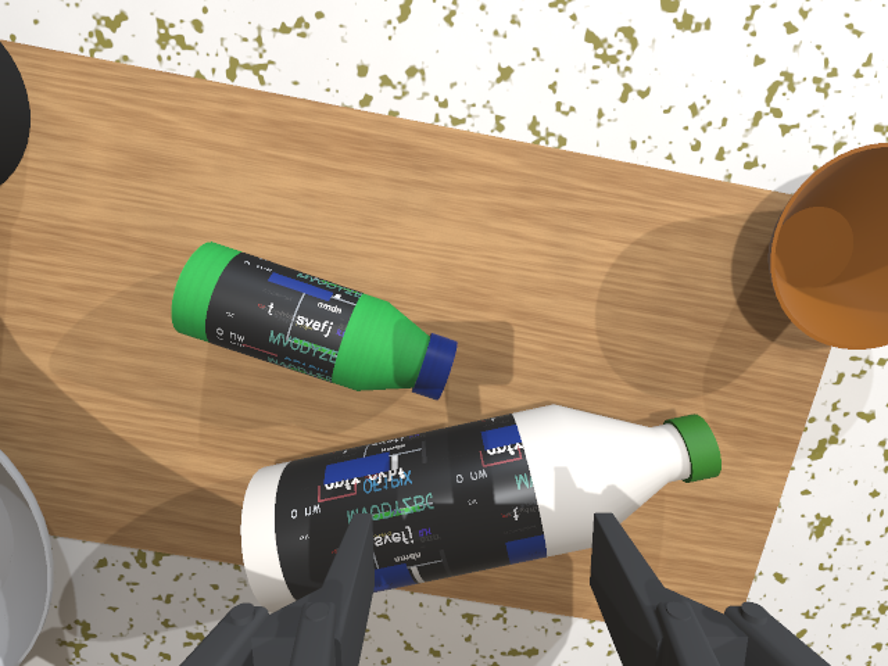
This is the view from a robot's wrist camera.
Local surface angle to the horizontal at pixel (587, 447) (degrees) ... 51
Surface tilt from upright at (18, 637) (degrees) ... 57
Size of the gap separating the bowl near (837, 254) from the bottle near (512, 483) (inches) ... 2.2
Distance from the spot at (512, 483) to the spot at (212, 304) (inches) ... 5.8
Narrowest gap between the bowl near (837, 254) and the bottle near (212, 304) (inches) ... 5.5
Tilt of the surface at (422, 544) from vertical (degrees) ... 89
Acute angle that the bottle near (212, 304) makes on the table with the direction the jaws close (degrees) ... 19
